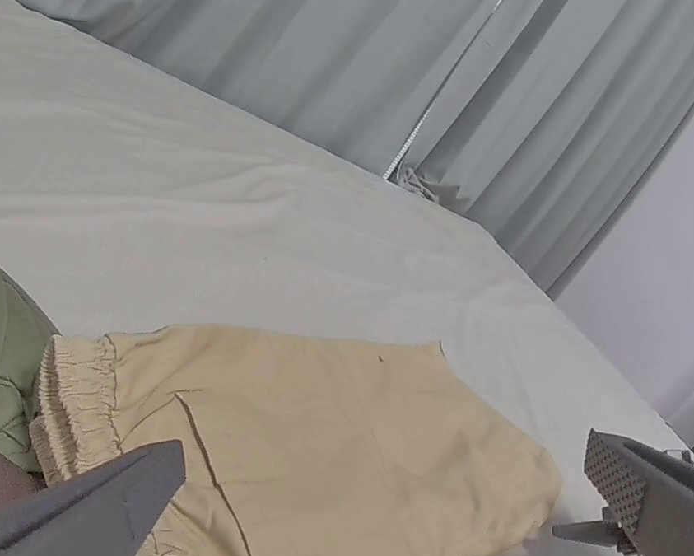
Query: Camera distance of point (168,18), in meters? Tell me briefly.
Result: The depth of point (168,18) is 0.905 meters.
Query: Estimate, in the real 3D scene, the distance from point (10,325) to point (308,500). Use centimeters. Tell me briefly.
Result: A straight line from point (10,325) to point (308,500) would be 20.8 centimeters long.
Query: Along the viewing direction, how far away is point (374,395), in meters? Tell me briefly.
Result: The distance between the lens and point (374,395) is 0.414 meters.
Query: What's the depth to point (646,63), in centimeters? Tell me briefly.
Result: The estimated depth of point (646,63) from the camera is 141.9 centimeters.
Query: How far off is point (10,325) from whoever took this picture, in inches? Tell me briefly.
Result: The camera sees point (10,325) at a depth of 8.7 inches.
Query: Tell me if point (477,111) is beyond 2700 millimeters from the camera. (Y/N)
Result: N
